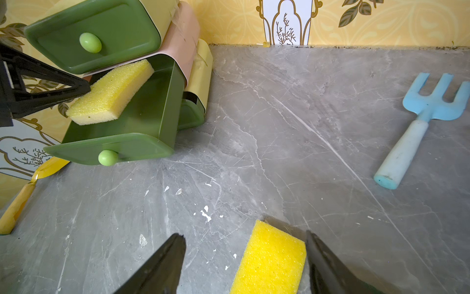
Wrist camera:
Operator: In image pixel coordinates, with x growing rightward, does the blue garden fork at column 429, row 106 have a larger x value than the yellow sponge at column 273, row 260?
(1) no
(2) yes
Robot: 2
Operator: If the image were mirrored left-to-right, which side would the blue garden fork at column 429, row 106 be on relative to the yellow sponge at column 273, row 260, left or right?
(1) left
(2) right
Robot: 1
